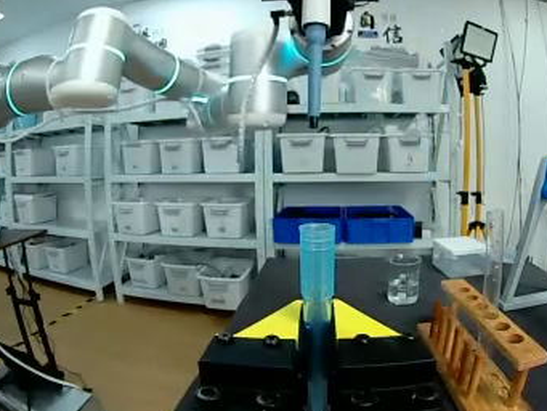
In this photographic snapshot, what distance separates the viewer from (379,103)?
190.3cm

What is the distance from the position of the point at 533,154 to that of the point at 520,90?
570 millimetres

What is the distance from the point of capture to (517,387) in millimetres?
224

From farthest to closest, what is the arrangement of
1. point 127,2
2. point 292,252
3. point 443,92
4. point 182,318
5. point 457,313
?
point 127,2 → point 292,252 → point 182,318 → point 443,92 → point 457,313

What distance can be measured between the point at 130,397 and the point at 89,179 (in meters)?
1.614

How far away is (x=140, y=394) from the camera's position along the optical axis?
1.330 meters

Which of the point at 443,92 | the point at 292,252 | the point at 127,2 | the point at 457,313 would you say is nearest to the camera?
the point at 457,313

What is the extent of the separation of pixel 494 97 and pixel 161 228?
2.771 meters

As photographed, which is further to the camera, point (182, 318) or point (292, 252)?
point (292, 252)

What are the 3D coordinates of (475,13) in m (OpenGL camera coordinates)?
(1.679, 1.631, -2.160)

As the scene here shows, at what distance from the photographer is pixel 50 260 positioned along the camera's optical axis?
2552 mm

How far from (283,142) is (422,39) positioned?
149.9cm

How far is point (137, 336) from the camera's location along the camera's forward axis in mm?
1882

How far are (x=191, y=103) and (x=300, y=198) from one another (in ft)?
5.913

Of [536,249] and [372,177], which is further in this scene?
[536,249]

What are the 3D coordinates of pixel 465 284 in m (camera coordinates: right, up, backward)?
(0.268, -0.118, -0.415)

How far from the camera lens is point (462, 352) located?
29.4cm

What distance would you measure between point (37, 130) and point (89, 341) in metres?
1.856

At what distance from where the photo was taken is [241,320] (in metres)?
0.550

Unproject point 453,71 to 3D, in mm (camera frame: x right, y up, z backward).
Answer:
(1118, 844, -1797)

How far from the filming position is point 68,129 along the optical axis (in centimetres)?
254.4

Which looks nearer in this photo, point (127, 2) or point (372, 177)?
point (372, 177)

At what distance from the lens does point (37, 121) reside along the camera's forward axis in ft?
9.231
